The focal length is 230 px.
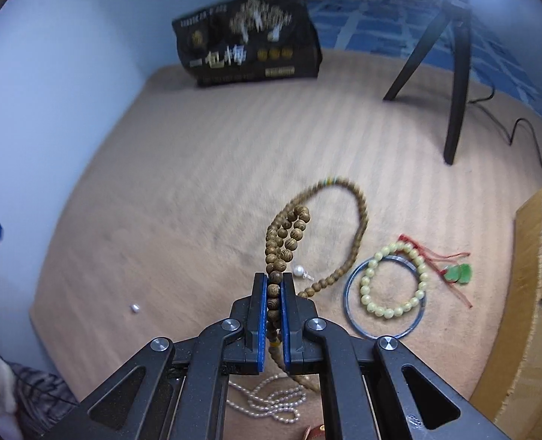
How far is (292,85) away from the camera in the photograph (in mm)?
295

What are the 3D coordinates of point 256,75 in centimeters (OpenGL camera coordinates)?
(-2.4, 23.6, -32.3)

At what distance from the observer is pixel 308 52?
278 millimetres

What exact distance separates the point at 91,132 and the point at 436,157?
0.689 meters

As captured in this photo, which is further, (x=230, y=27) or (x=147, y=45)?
(x=147, y=45)

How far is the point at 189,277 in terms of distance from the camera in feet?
0.692

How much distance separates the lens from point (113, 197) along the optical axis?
0.297 m

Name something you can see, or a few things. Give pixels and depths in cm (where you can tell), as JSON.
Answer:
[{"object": "pale green bead bracelet", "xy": [394, 282]}, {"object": "blue ring", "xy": [352, 308]}, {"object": "long brown wooden bead necklace", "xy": [289, 230]}, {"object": "tan blanket", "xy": [165, 159], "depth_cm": 29.3}, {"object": "cardboard box", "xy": [539, 301]}]

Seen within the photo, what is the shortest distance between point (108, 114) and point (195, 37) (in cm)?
34.4

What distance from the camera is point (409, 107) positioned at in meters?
0.232

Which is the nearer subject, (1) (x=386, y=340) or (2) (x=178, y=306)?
(1) (x=386, y=340)

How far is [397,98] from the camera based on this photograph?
9.54 inches

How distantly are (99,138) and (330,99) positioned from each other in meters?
0.554

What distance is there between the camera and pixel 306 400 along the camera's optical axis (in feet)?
0.465

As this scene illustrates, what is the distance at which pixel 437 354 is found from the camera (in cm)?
12.7

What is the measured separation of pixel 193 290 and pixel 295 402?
0.138 metres

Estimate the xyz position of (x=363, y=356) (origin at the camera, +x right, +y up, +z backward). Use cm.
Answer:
(3.1, -4.6, -6.3)
